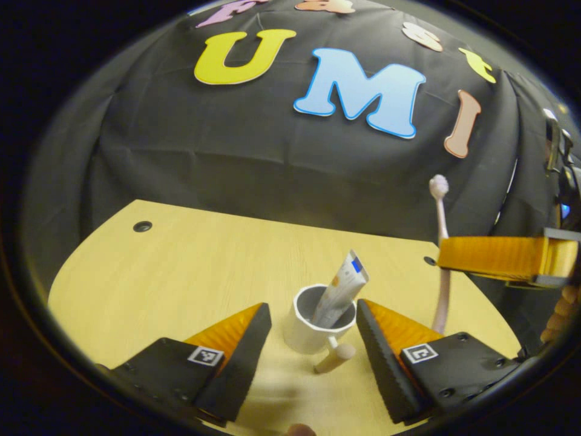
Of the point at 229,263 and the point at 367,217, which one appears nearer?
the point at 229,263

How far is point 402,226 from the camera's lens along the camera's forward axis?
2.145 ft

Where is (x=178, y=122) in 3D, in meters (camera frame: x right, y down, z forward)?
(-0.385, -0.359, 0.491)

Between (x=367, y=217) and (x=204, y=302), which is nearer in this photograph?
(x=204, y=302)

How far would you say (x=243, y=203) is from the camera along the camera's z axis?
2.061 feet

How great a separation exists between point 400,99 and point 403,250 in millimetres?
605

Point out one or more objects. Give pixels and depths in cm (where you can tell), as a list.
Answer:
- white toothbrush [442, 220]
- wooden handle [336, 358]
- white cup [308, 334]: 20.3 cm
- wooden desktop [192, 272]: 34.9 cm
- toothpaste tube [343, 288]

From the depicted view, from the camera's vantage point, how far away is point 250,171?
580 millimetres

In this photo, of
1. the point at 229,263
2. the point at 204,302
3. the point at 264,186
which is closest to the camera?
the point at 204,302

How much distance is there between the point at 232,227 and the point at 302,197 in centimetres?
24.5

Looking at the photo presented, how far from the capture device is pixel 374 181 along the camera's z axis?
1.903 feet

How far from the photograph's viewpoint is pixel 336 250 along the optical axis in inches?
21.54

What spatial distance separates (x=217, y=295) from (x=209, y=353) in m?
0.27

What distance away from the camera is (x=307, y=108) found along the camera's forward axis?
482mm

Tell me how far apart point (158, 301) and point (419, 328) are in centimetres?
37.8

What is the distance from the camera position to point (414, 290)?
0.41 meters

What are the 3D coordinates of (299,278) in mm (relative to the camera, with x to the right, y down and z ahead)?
(19, 151, 409)

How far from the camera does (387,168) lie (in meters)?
0.56
